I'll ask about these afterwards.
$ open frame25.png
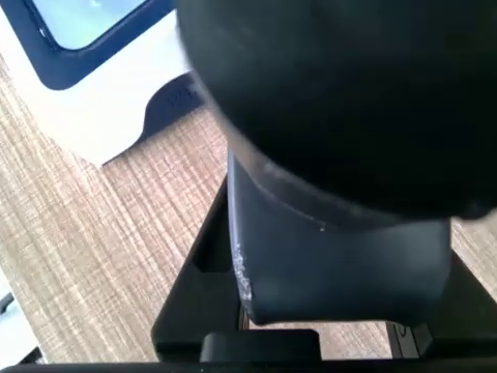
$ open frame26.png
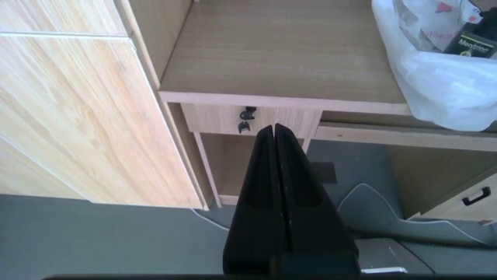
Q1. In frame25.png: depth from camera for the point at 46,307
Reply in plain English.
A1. The point at 46,307 has a depth from the camera of 6.8 in.

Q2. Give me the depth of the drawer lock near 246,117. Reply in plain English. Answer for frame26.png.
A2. The depth of the drawer lock near 246,117 is 19.2 in.

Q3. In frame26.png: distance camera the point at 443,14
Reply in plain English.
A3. The point at 443,14 appears at a camera distance of 20.3 in.

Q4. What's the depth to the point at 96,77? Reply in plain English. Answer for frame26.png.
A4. The camera sees the point at 96,77 at a depth of 16.9 in.

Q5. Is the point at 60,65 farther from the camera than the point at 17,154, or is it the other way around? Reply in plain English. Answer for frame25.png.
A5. Of the point at 60,65 and the point at 17,154, the one with the larger depth is the point at 17,154.

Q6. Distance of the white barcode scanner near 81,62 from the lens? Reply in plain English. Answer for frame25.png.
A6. From the lens, the white barcode scanner near 81,62 is about 5.1 in away.

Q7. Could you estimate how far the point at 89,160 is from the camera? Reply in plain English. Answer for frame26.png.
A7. Judging by eye, the point at 89,160 is 26.6 in from the camera.

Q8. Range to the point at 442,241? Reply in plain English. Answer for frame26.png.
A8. The image puts the point at 442,241 at a depth of 37.8 in.

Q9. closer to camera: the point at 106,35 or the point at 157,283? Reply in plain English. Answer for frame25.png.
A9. Depth-wise, of the point at 106,35 and the point at 157,283, the nearer is the point at 106,35.

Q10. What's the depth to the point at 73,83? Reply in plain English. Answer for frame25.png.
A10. In camera coordinates, the point at 73,83 has a depth of 5.0 in.

